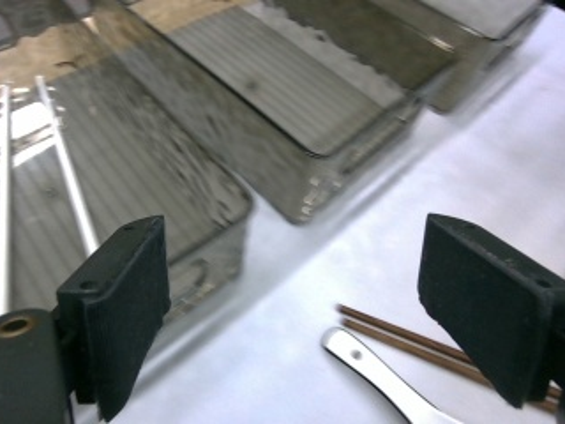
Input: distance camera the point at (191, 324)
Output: 22.7 cm.
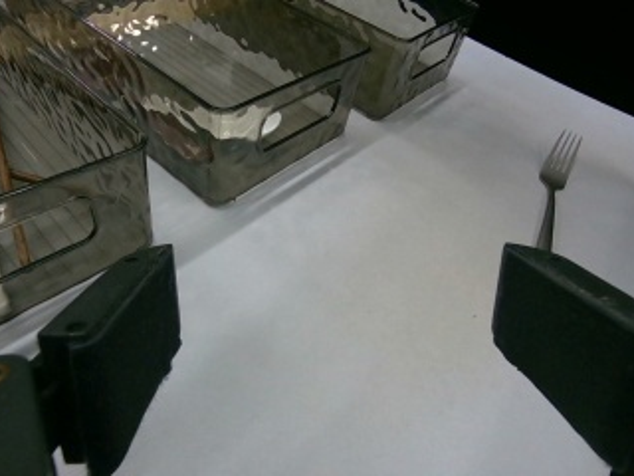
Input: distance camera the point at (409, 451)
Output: 20.9 cm.
